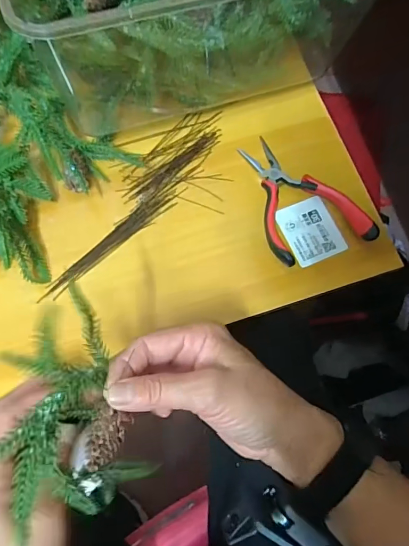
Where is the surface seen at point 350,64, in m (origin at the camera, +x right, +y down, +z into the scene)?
(0.408, -0.583, 1.145)

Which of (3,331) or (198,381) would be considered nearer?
(198,381)

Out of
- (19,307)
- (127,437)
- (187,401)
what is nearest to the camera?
(187,401)

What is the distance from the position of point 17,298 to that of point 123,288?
0.302 feet

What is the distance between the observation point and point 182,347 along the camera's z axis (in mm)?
263

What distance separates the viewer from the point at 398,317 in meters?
0.788

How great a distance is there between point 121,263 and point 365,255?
0.721 ft

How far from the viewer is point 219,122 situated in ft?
1.341

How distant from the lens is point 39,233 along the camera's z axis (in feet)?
1.213

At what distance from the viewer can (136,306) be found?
35.3 cm

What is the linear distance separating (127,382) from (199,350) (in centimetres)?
4.9

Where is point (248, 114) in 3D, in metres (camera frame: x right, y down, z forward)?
(0.044, -0.158, 0.409)

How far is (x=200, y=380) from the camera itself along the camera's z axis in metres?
0.233

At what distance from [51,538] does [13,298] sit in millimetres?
190

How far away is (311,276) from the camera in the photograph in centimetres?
36.3

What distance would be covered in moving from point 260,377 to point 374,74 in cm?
110.1

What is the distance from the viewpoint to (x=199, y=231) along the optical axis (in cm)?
37.6

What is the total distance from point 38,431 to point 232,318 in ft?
0.599

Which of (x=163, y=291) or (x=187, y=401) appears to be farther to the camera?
(x=163, y=291)

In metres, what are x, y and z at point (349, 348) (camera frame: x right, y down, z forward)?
(0.272, 0.143, 0.767)

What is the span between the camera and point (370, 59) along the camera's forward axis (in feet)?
3.541

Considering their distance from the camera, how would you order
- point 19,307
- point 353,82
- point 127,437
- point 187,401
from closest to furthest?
point 187,401 < point 19,307 < point 127,437 < point 353,82
